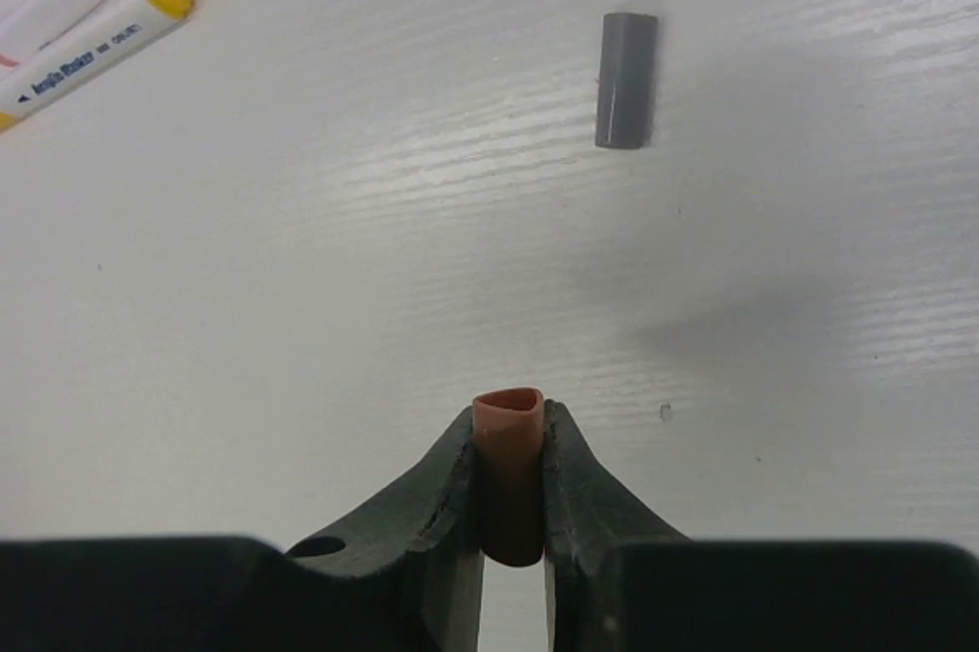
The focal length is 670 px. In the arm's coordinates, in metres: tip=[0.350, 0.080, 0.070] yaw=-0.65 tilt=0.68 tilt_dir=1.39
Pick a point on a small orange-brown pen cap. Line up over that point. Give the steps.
Small orange-brown pen cap: at (508, 466)
Going straight down, the gripper lands at: (575, 359)
Gap right in the picture ≈ 0.011 m, ignoring height (the point only appears left of the landing spot because of the viewpoint)
Gap up in the picture ≈ 0.004 m
Picture right, in the arm's axes = (cos(yaw), sin(yaw)) = (cos(-0.65), sin(-0.65)) = (0.796, -0.605)
Picture up, in the arm's axes = (-sin(yaw), cos(yaw)) = (0.605, 0.796)
Move = gap right * picture right + gap up * picture up = 0.011 * (0.796, -0.605) + 0.004 * (0.605, 0.796) = (0.011, -0.003) m
New position = tip + move = (0.350, 0.080) + (0.011, -0.003) = (0.361, 0.077) m
Distance to move = sqrt(0.011^2 + (-0.003)^2) = 0.011 m
Lined up before moving (within 0.02 m)? 0.011 < 0.02, so yes
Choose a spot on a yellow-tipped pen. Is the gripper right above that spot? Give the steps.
Yellow-tipped pen: at (101, 36)
Going straight down, the gripper lands at: (575, 359)
Gap right in the picture ≈ -0.146 m
Gap up in the picture ≈ 0.093 m
Picture right, in the arm's axes = (cos(yaw), sin(yaw)) = (cos(-0.65), sin(-0.65)) = (0.796, -0.605)
Picture up, in the arm's axes = (-sin(yaw), cos(yaw)) = (0.605, 0.796)
Move = gap right * picture right + gap up * picture up = -0.146 * (0.796, -0.605) + 0.093 * (0.605, 0.796) = (-0.060, 0.162) m
New position = tip + move = (0.350, 0.080) + (-0.060, 0.162) = (0.290, 0.242) m
Distance to move = sqrt((-0.060)^2 + 0.162^2) = 0.173 m
Lined up (within 0.02 m)? 0.173 >= 0.02, so no
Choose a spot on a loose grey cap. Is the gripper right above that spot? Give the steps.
Loose grey cap: at (627, 81)
Going straight down, the gripper lands at: (575, 359)
Gap right in the picture ≈ 0.015 m
Gap up in the picture ≈ 0.074 m
Picture right, in the arm's axes = (cos(yaw), sin(yaw)) = (cos(-0.65), sin(-0.65)) = (0.796, -0.605)
Picture up, in the arm's axes = (-sin(yaw), cos(yaw)) = (0.605, 0.796)
Move = gap right * picture right + gap up * picture up = 0.015 * (0.796, -0.605) + 0.074 * (0.605, 0.796) = (0.057, 0.050) m
New position = tip + move = (0.350, 0.080) + (0.057, 0.050) = (0.407, 0.130) m
Distance to move = sqrt(0.057^2 + 0.050^2) = 0.076 m
Lined up (within 0.02 m)? 0.076 >= 0.02, so no
